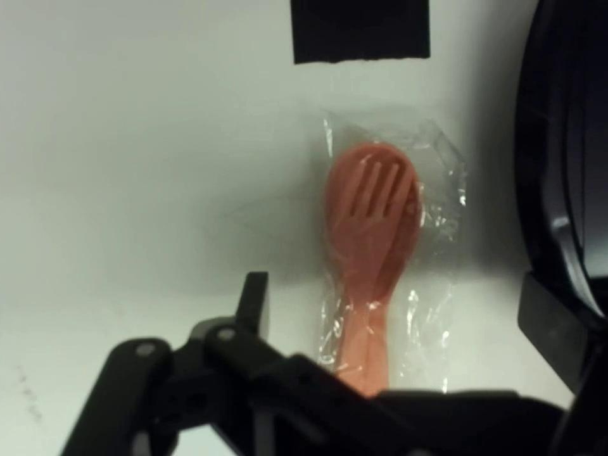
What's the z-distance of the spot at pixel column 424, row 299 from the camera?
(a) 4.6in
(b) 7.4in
b
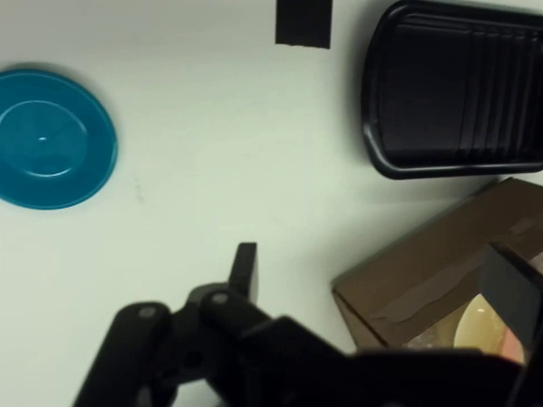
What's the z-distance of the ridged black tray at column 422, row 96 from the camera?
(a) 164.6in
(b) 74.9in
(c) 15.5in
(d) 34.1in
c
